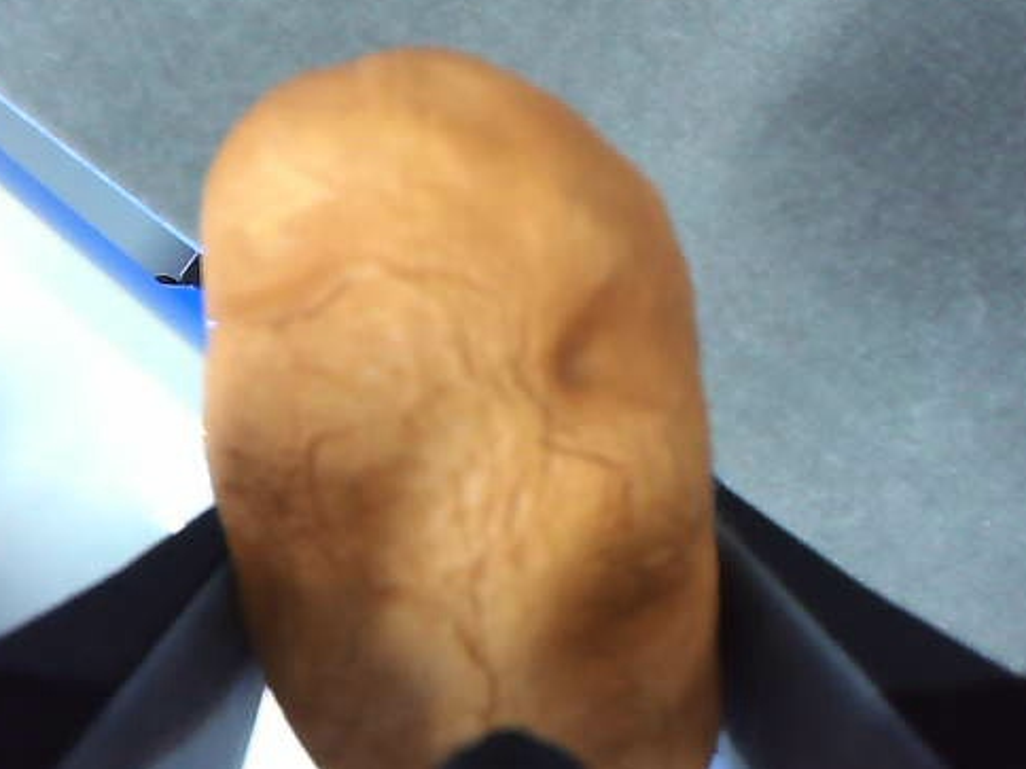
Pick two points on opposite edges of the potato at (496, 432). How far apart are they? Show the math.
True span ≈ 4.9 cm
Endpoints: (207, 451), (705, 420)
Span in the image = sqrt((705 - 207)^2 + (451 - 420)^2) = 499 px
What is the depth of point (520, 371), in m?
0.084
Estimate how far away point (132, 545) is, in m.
0.318
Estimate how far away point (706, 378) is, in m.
0.279
